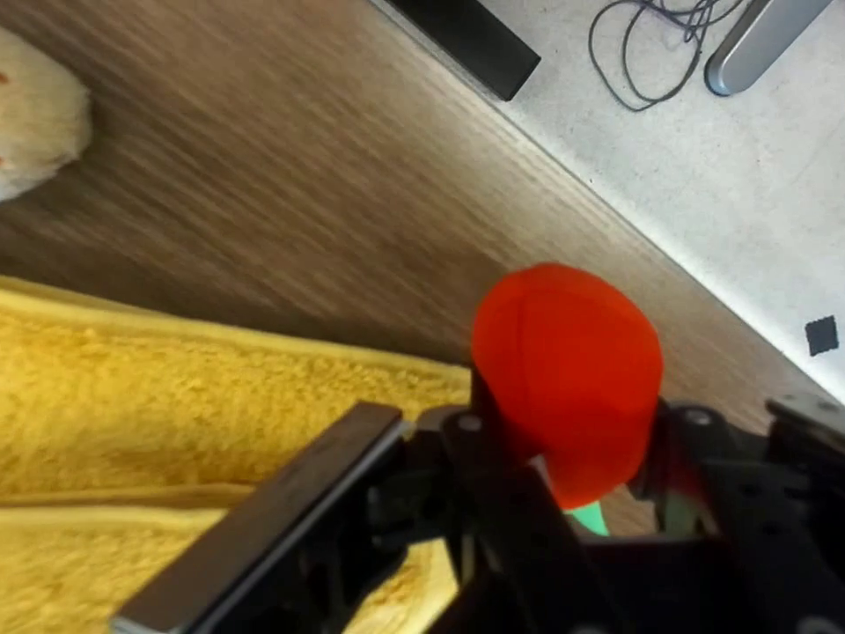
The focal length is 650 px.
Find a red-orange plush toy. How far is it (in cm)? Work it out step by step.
Pixel: (569, 352)
Endpoints: (500, 413), (656, 336)
Apparent size = sqrt((656 - 500)^2 + (413 - 336)^2) = 174 px
Real size: about 3.8 cm
Distance = focal length * real size / apparent size = 650 * 3.8 / 174 = 14.2 cm
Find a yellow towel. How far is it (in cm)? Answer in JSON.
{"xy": [118, 397], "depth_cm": 17.2}
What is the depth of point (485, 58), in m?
0.83
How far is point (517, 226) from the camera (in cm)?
18.2
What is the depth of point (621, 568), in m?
0.09
